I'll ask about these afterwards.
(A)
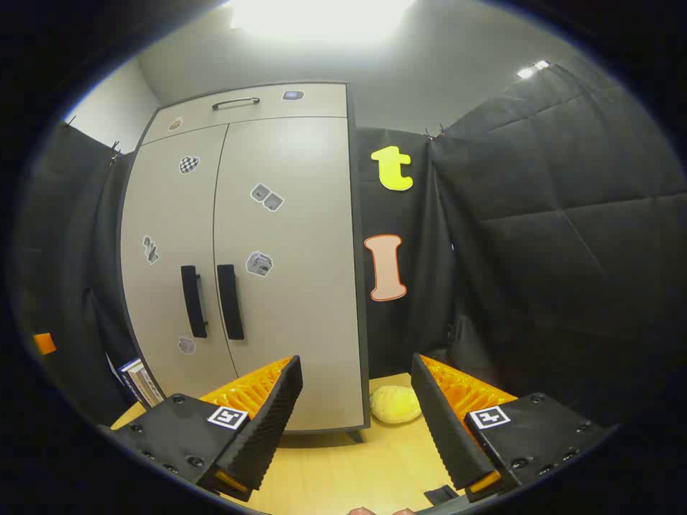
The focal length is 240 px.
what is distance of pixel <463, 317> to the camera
914 mm
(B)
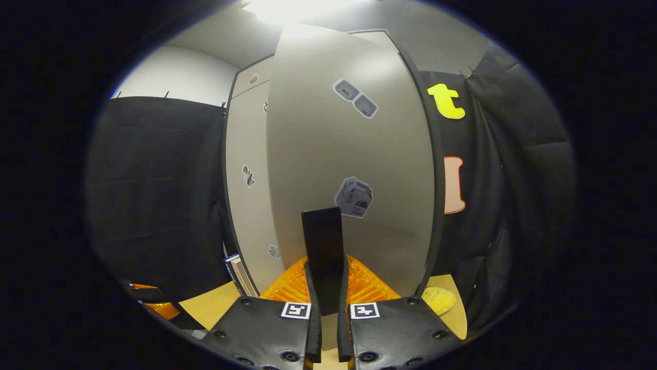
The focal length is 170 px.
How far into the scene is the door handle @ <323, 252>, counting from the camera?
115 mm
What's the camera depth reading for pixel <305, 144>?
144 mm
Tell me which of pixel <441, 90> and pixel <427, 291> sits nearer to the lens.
pixel <427, 291>
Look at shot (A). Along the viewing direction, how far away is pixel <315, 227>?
384 mm
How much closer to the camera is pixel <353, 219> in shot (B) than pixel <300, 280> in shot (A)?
223 mm
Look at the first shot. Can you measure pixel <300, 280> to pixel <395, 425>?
629 mm
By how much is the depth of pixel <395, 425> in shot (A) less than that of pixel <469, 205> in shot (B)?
86 mm
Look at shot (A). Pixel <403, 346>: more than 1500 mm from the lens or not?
no
